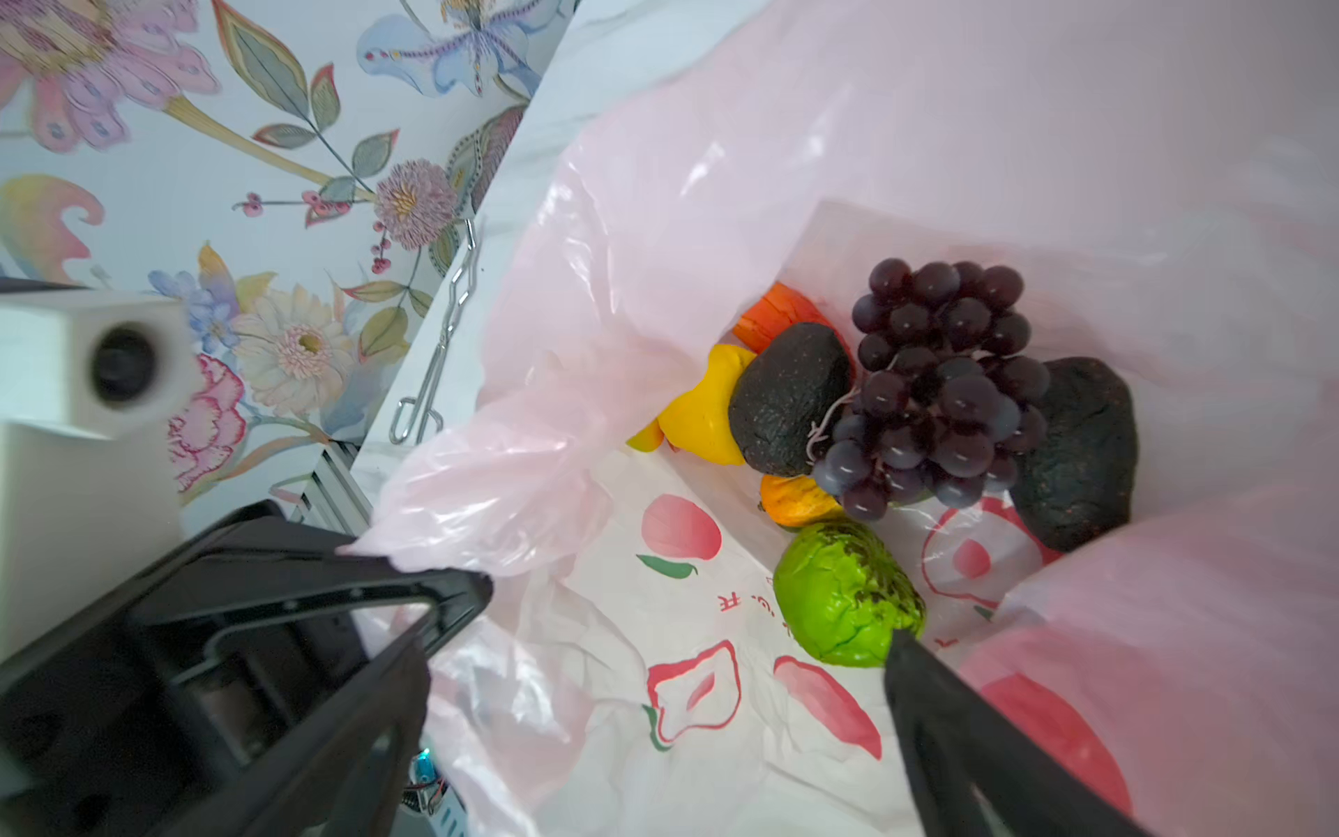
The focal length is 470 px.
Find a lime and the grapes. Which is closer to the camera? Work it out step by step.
Lime: pixel (844, 593), depth: about 23.0 cm
Grapes: pixel (935, 384), depth: about 19.1 cm
Comparison: 19.1 < 23.0
Closer to the camera: grapes
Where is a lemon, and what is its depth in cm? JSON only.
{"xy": [703, 417], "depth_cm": 27.6}
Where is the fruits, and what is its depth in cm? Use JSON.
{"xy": [905, 434], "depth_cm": 18.7}
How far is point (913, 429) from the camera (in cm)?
18.9
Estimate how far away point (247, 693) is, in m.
0.128
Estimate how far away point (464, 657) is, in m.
0.139
